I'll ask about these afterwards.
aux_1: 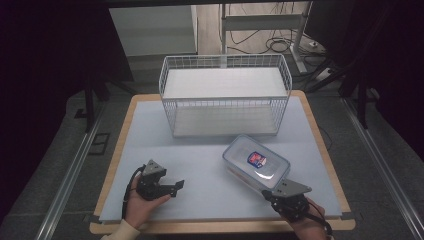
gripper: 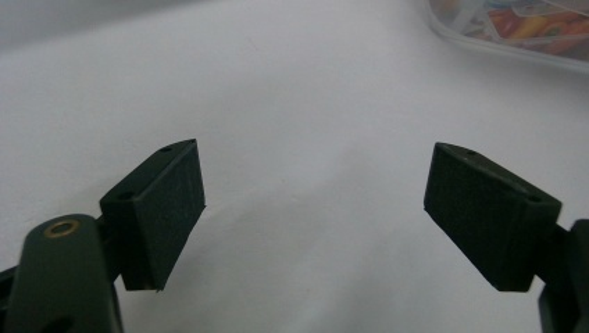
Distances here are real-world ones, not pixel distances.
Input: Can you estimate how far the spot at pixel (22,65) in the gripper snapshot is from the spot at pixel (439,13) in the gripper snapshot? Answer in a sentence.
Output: The real-world distance between the spot at pixel (439,13) in the gripper snapshot and the spot at pixel (22,65) in the gripper snapshot is approximately 9.9 in.
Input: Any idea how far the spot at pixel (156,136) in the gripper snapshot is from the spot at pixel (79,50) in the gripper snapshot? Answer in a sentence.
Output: Between the spot at pixel (156,136) in the gripper snapshot and the spot at pixel (79,50) in the gripper snapshot, the distance is 2.6 in.
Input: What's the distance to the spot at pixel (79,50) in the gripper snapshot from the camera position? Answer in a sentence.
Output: The estimated depth of the spot at pixel (79,50) in the gripper snapshot from the camera is 6.0 in.
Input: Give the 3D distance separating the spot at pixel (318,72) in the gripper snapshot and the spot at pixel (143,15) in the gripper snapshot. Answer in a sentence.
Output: Measured point to point, the spot at pixel (318,72) in the gripper snapshot and the spot at pixel (143,15) in the gripper snapshot are 4.2 in apart.
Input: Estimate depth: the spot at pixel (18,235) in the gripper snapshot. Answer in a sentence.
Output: The depth of the spot at pixel (18,235) in the gripper snapshot is 4.2 in.
